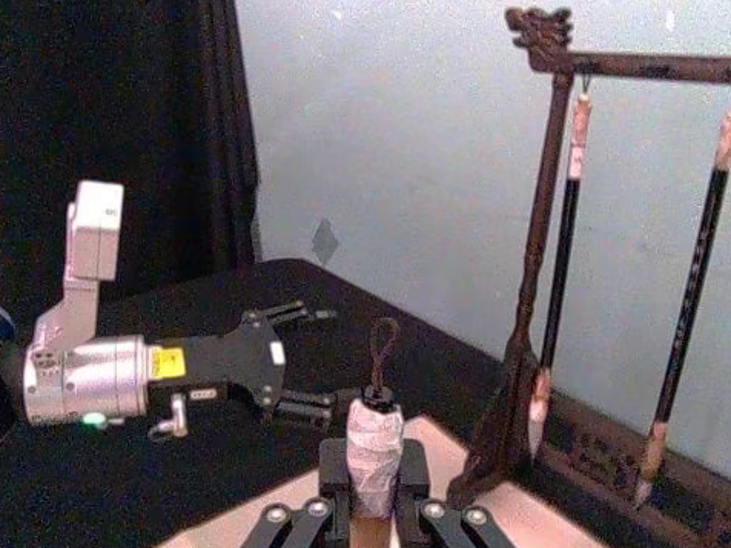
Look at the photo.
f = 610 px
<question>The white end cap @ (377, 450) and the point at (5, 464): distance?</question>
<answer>Roughly 528 mm</answer>
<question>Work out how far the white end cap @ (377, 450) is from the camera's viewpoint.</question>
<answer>Roughly 144 mm</answer>
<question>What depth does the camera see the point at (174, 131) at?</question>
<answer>Roughly 985 mm</answer>
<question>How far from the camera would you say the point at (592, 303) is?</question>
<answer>Roughly 594 mm</answer>
